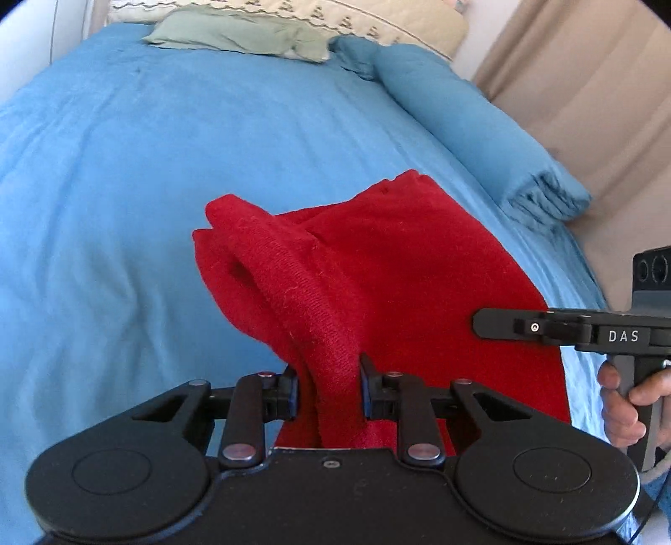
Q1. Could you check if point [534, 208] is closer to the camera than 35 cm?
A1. Nope.

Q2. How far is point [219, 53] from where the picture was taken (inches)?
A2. It's roughly 28.7 in from the lens.

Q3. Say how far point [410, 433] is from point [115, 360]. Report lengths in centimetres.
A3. I'd say 23.4 cm.

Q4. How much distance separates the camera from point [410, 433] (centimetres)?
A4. About 6.9 cm from the camera.

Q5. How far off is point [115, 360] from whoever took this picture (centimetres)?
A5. 19.9 cm or so.

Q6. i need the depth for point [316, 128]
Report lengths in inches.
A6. Close to 22.1 in.

